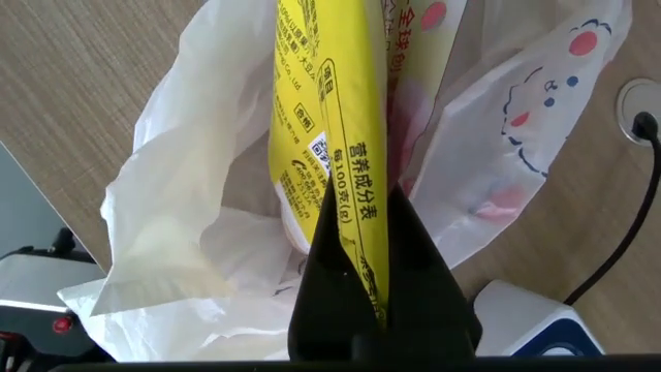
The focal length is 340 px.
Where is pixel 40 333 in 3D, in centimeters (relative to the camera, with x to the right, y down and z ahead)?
(-57.8, 29.8, 66.5)

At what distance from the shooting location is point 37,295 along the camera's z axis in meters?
0.661

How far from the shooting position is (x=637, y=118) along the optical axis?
0.911 feet

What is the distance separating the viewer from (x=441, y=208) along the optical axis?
8.24 inches

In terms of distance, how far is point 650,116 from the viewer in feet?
0.917

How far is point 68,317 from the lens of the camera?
0.669 metres

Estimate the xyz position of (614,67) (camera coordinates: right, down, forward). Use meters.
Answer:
(0.237, -0.097, 0.278)

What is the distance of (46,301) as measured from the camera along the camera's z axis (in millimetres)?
662

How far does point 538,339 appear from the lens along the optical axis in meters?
0.186

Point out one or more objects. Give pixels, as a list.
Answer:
- yellow packet (331, 103)

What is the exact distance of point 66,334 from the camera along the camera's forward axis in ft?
2.197
